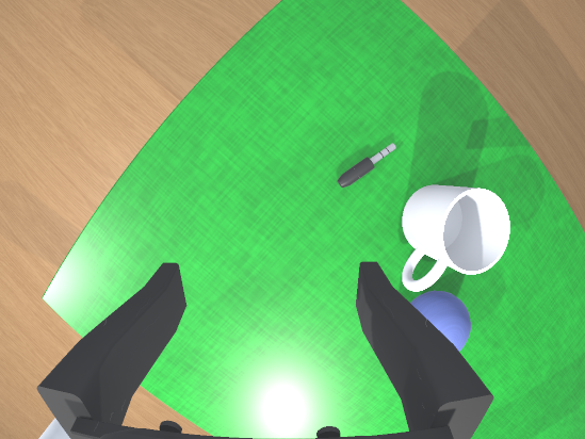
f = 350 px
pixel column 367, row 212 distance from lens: 13.3 inches.
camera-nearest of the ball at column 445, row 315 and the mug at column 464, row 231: The ball.
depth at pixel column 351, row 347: 14.0 inches.
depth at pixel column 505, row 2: 43.9 inches.
